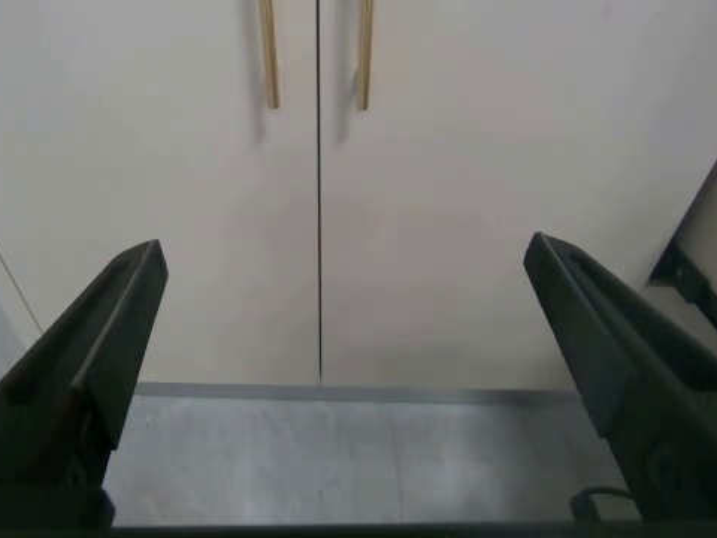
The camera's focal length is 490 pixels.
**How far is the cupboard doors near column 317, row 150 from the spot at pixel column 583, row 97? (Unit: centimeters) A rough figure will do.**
25 centimeters

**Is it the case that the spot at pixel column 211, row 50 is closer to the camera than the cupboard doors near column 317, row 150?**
yes

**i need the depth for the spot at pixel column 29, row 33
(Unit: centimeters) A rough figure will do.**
39 centimeters

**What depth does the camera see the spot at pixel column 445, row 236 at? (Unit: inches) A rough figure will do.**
22 inches

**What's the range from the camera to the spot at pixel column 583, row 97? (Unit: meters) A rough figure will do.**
0.46 meters

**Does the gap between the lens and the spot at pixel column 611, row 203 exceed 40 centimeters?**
yes

